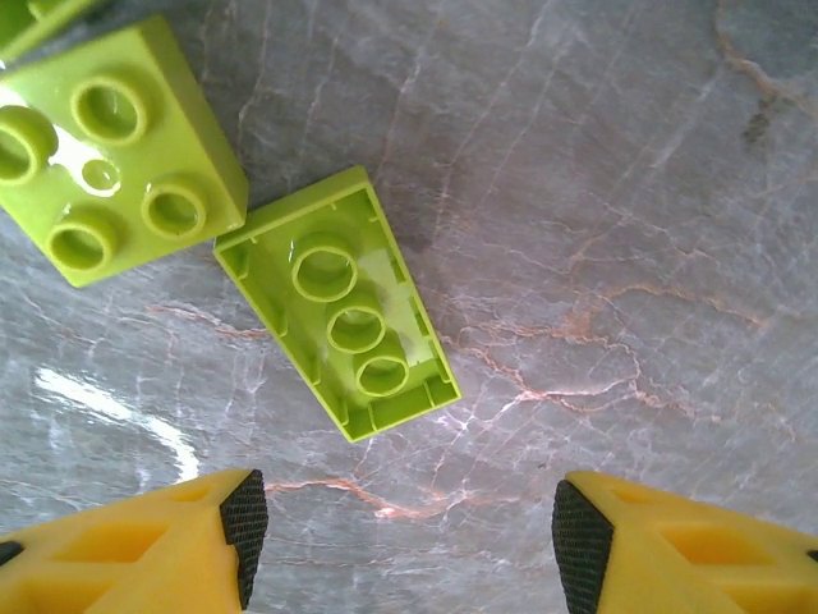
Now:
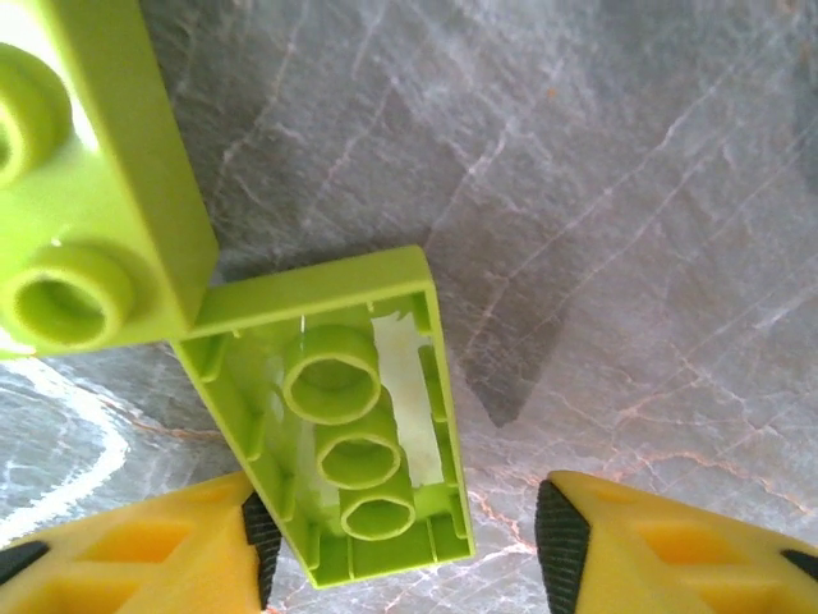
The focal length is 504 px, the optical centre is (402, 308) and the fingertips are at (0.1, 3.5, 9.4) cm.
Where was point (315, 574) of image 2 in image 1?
[347, 429]
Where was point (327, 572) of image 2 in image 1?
[356, 427]
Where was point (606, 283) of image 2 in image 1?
[525, 153]
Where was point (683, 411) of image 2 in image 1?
[620, 248]
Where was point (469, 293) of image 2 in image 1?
[426, 181]
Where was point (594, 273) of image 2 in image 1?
[513, 147]
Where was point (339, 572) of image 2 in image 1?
[365, 426]
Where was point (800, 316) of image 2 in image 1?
[686, 150]
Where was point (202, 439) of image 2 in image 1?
[265, 335]
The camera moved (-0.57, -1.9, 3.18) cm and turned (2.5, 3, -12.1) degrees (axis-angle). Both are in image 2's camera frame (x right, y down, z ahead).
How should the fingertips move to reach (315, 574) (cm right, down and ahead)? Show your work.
Same point in image 1: (347, 429)
Lens distortion: small
Without the rotation = (347, 429) rotated by (-2.5, -3, 12.1) degrees = (293, 436)
Shift in y = 436 - 574 = -138 px
Pixels from centre = 436 - 308 = 128 px
Depth = (focal length * move down - pixels from centre * move ahead) / shift = (504 * (-1.9) - 128 * 3.18) / (-138) = (-957.6 - 407.04) / (-138) = -1364.64 / (-138) = 9.9 cm
Right of the camera = (x - centre x) * depth / focal length = (315 - 402) * 9.9 / 504 = -1.7 cm
Down from the camera = (y - centre y) * depth / focal length = (574 - 308) * 9.9 / 504 = 5.2 cm
From the fingertips = (right, down, depth) - fingertips = (-1.7, 5.2, 9.9) - (0.1, 3.5, 9.4) = (-1.8, 1.7, 0.5) cm
Is that point where the fingertips would close? maybe
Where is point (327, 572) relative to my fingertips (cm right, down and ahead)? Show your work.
Same point in image 1: (356, 427)
Lens distortion: small
Without the rotation = (356, 427) rotated by (-2.5, -3, 12.1) degrees = (302, 436)
Shift in y = 436 - 572 = -136 px
Pixels from centre = 436 - 308 = 128 px
Depth = (focal length * move down - pixels from centre * move ahead) / shift = (504 * (-1.9) - 128 * 3.18) / (-136) = (-957.6 - 407.04) / (-136) = -1364.64 / (-136) = 10.0 cm
Right of the camera = (x - centre x) * depth / focal length = (327 - 402) * 10.0 / 504 = -1.5 cm
Down from the camera = (y - centre y) * depth / focal length = (572 - 308) * 10.0 / 504 = 5.2 cm
From the fingertips = (right, down, depth) - fingertips = (-1.5, 5.2, 10.0) - (0.1, 3.5, 9.4) = (-1.6, 1.7, 0.6) cm
Is that point where the fingertips would close? no
